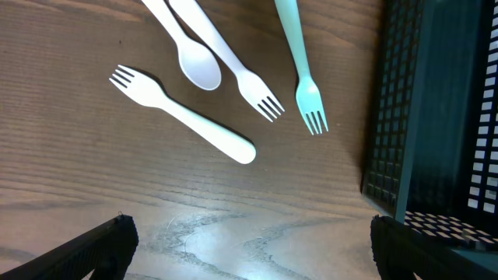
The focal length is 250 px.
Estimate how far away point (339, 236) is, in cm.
26.7
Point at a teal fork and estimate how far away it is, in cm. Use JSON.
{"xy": [308, 98], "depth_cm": 25.7}
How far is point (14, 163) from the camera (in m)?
0.24
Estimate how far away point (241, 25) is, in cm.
25.5
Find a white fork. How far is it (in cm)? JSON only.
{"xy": [137, 85], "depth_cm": 24.4}
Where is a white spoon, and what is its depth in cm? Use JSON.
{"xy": [199, 66], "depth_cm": 24.8}
